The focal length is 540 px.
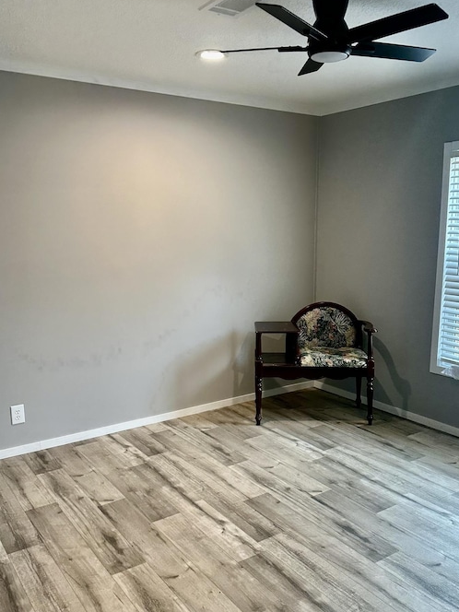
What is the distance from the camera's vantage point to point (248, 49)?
3086 millimetres

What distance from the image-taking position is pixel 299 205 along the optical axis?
480 centimetres

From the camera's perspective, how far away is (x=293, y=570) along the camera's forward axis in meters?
2.36

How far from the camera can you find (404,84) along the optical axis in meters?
3.90

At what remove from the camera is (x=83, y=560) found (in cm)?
246

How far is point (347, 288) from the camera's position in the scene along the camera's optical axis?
469cm

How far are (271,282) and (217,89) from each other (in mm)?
1586

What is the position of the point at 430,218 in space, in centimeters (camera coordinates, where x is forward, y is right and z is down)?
(395, 148, -64)

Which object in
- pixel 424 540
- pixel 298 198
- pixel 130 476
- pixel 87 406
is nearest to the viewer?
pixel 424 540

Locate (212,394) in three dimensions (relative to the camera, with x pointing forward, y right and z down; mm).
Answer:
(4479, -141, 744)

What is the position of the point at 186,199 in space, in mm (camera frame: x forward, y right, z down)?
(4159, -322, -803)

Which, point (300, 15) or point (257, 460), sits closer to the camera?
point (300, 15)

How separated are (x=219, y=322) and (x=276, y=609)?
8.48 ft

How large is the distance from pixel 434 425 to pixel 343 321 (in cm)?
109

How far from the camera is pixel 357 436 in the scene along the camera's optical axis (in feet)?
12.7

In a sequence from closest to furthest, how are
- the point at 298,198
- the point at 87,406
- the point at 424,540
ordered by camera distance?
the point at 424,540
the point at 87,406
the point at 298,198

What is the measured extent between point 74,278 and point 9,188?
0.68m

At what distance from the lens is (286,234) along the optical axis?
4747mm

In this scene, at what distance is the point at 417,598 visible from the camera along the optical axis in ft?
7.07

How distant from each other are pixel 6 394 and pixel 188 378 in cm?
136

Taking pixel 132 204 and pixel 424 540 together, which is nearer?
pixel 424 540

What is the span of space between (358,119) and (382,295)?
1445 mm

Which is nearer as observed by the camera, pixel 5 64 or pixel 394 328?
pixel 5 64
